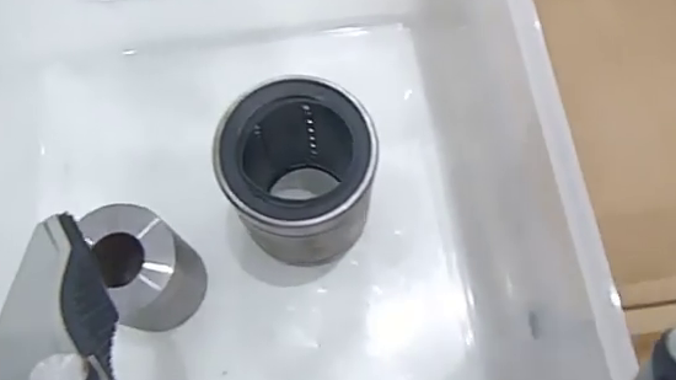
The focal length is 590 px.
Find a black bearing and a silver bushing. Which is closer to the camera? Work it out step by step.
Black bearing: pixel (300, 161), depth: about 23.1 cm
Silver bushing: pixel (144, 283), depth: about 18.5 cm
Compare the depths: 18.5 < 23.1
Closer to the camera: silver bushing
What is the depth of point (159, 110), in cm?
26.0
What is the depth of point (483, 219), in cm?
23.6
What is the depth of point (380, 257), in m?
0.248
